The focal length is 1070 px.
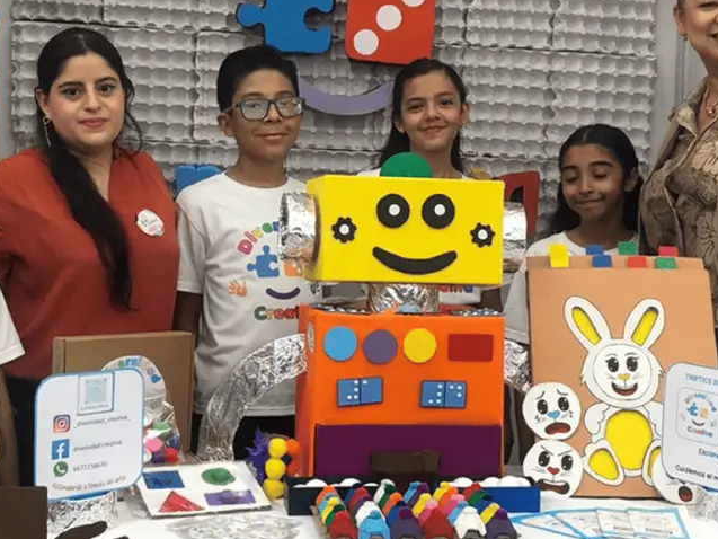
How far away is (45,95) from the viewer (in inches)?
83.7

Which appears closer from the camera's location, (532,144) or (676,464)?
(676,464)

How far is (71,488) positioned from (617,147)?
1638 millimetres

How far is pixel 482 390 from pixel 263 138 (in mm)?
827

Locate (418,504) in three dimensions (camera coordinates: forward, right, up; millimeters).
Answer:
(1503, 84, -332)

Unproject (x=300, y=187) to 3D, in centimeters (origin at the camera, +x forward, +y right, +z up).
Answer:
(235, -13, 18)

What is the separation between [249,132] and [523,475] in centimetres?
93

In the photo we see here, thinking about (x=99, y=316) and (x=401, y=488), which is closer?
(x=401, y=488)

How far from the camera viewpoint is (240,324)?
2.17 meters

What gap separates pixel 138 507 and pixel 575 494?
69cm

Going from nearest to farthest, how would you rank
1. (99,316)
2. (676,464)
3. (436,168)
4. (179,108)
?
(676,464) → (99,316) → (436,168) → (179,108)

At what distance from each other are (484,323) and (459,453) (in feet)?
0.68

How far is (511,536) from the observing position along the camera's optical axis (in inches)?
56.6

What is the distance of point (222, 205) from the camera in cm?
222

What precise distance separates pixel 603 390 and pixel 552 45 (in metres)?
2.00

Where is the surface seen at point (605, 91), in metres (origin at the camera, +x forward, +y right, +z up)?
(3.52, 0.81, 0.58)

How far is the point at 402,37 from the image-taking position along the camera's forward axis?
11.0 ft

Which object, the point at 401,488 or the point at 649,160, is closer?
the point at 401,488

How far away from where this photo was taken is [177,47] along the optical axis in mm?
3280

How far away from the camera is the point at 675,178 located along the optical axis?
212 centimetres

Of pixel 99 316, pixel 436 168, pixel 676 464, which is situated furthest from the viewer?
pixel 436 168

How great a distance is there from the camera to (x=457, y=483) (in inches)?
62.7

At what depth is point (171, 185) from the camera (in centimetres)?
335
